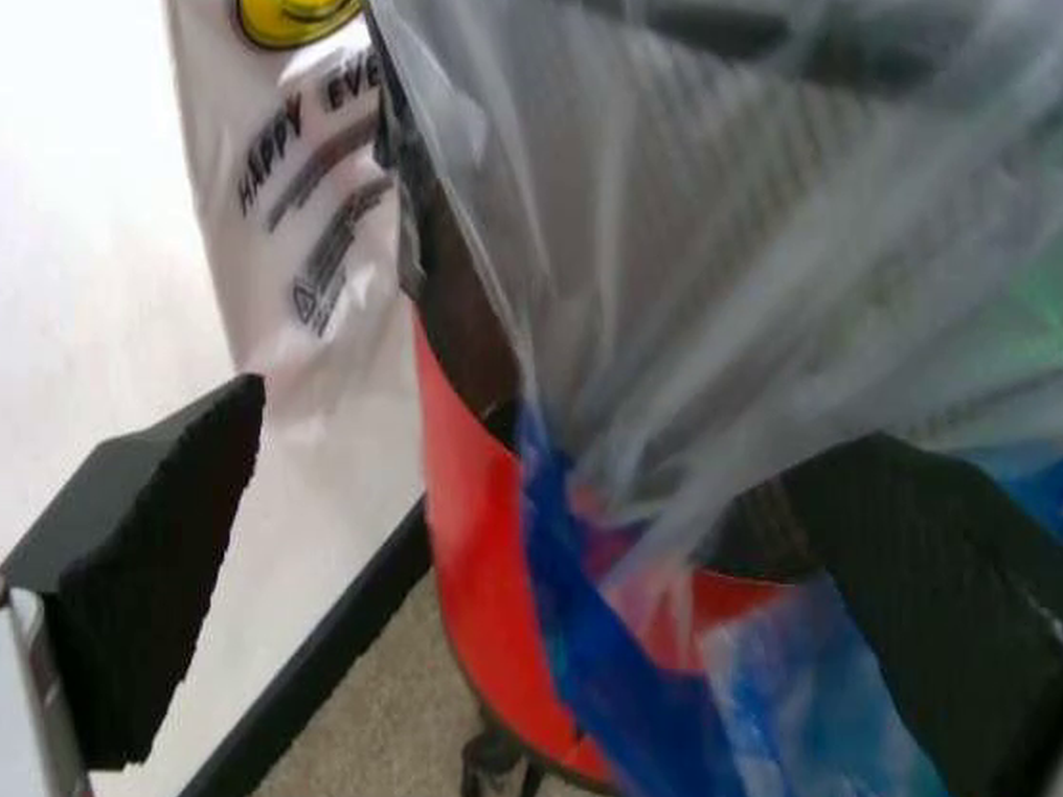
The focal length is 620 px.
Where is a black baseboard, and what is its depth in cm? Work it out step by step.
Pixel: (307, 681)
Edge pixels: (277, 673), (319, 707)
Size in pixels = √((319 − 277)² + (707 − 673)²) = 54 px
Actual size ≈ 4.5 cm
Depth = focal length × actual size ÷ size in pixels = 620 × 4.5 ÷ 54 = 51.7 cm
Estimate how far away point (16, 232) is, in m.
0.31
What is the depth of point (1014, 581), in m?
0.07
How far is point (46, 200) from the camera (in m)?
0.31
